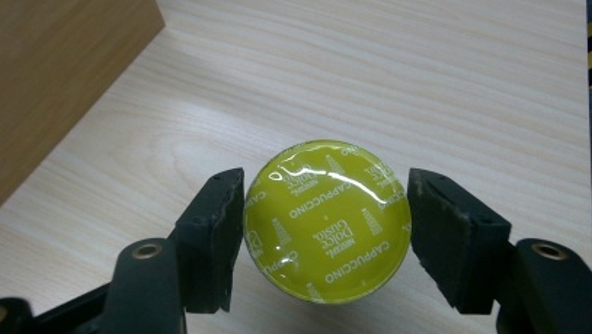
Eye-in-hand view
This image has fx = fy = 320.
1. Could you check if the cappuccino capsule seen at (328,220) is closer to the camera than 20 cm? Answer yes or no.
yes
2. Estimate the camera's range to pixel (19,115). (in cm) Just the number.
14.5
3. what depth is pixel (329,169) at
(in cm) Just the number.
8.8
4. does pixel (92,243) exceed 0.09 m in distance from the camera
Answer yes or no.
yes
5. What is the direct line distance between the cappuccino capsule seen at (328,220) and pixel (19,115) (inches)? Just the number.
6.1
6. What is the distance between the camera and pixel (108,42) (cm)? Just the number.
17.6
